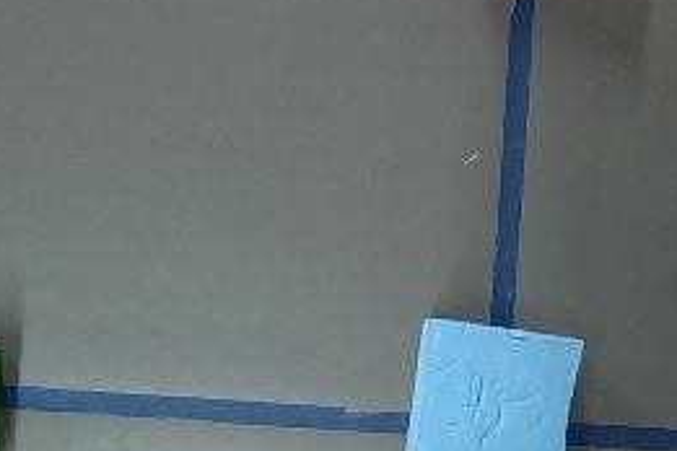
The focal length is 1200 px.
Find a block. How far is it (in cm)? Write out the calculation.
Location: (494, 387)
Opposite edges: (415, 395), (567, 416)
Apparent span = √((567 − 415)² + (416 − 395)²) = 153 px
Physical span ≈ 5.8 cm
Depth = focal length × physical span / apparent span = 1200 × 5.8 / 153 = 45.5 cm
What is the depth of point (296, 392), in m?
0.515
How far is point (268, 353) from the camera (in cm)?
51.5
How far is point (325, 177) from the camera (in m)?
0.510
